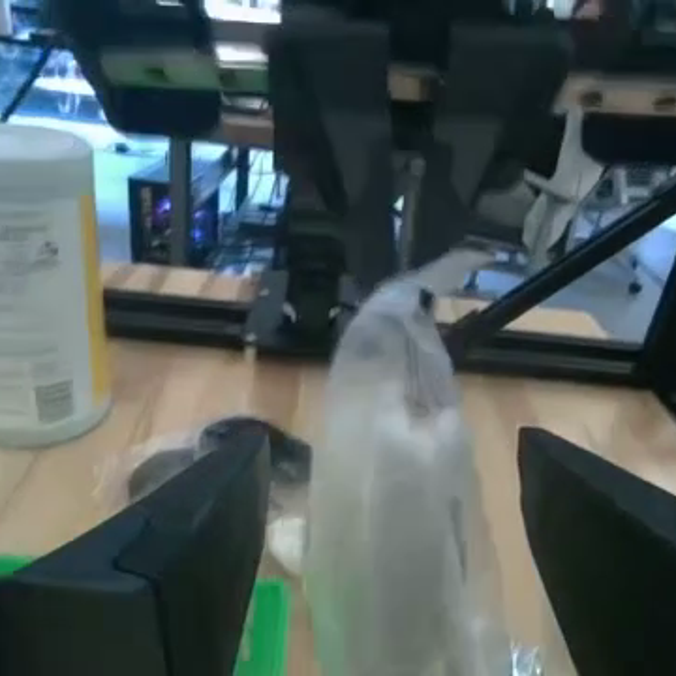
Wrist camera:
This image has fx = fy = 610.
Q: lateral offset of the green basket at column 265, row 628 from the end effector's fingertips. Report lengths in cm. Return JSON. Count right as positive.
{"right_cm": -5.1}
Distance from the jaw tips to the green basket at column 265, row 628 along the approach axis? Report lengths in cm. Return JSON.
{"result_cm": 13.4}
